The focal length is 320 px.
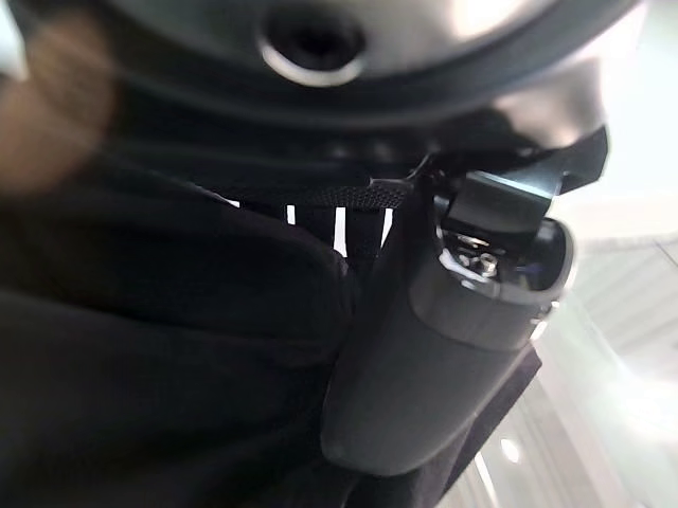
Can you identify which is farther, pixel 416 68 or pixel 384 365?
pixel 384 365

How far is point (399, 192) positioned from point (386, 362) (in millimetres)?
45

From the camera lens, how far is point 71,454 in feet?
0.253

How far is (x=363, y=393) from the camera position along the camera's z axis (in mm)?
74

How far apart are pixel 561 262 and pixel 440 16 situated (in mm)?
48

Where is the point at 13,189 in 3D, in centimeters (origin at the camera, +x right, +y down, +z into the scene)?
(-9.0, -2.0, 8.3)

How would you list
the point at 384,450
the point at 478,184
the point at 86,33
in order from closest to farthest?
the point at 86,33 → the point at 478,184 → the point at 384,450

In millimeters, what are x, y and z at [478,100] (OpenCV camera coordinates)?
(18, -24, 47)

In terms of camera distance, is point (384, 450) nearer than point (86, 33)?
No

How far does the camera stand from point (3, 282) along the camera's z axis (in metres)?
0.079

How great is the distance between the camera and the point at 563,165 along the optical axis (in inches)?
2.57

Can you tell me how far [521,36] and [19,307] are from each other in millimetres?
118

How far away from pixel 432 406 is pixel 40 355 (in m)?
0.096

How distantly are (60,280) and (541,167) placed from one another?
12.1 centimetres

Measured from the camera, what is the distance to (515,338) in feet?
0.200

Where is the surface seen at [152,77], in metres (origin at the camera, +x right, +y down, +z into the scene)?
(-0.028, -0.026, 0.044)

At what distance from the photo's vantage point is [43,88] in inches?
1.82

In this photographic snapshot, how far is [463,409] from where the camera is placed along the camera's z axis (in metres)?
0.072

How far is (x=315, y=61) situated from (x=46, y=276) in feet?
0.308

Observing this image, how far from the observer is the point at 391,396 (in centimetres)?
7.2

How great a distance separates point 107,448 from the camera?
80mm

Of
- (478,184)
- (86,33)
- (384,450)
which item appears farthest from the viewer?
(384,450)

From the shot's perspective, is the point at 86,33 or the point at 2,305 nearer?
the point at 86,33
